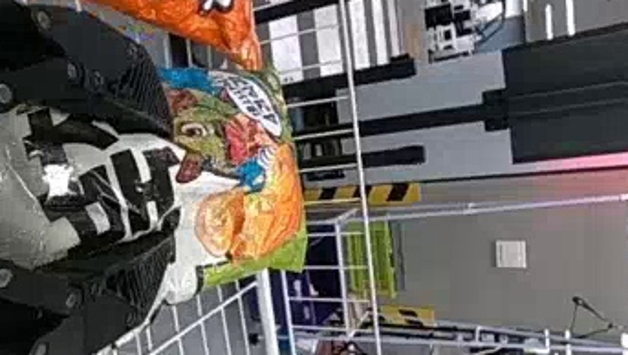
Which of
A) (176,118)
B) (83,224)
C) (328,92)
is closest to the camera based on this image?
(83,224)

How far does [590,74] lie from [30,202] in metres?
1.213

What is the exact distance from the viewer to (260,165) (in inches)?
8.76

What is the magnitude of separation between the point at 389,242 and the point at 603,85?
97.8 cm

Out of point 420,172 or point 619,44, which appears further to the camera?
point 420,172

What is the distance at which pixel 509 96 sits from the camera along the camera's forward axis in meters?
1.056

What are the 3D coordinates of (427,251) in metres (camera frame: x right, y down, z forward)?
(0.554, 0.364, 1.942)

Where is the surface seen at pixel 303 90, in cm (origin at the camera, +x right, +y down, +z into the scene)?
(-4.3, -33.0, 151.6)

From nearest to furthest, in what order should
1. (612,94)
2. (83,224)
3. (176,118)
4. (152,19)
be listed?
(83,224)
(176,118)
(152,19)
(612,94)

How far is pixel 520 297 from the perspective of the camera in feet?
5.834

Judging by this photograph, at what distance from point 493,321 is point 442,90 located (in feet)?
3.602

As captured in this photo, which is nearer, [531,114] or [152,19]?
[152,19]

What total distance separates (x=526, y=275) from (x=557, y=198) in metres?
0.366

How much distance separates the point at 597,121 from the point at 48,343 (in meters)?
1.279

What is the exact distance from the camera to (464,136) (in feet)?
6.247

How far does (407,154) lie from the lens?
4.796ft

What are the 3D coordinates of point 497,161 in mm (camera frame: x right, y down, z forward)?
(848, -72, 1845)

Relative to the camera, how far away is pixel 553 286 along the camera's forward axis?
1.723m

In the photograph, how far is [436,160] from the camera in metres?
1.945

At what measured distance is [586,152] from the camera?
3.673 ft

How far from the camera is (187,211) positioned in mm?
194

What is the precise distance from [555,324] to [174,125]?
2023 mm
